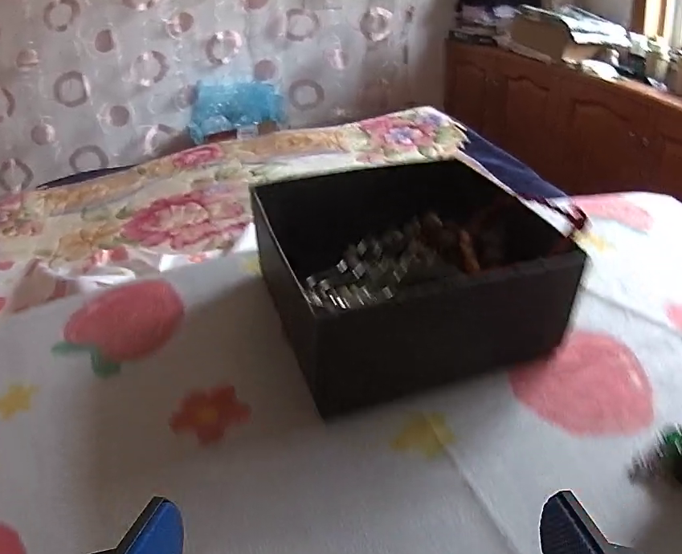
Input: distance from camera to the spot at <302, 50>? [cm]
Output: 193.2 centimetres
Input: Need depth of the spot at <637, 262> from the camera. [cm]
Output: 30.3 centimetres
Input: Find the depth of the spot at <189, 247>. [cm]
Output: 90.0 centimetres
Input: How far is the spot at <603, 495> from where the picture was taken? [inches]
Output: 6.3 inches
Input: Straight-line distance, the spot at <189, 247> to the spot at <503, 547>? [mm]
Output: 841 millimetres
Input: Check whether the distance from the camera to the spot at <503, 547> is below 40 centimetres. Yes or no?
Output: Yes
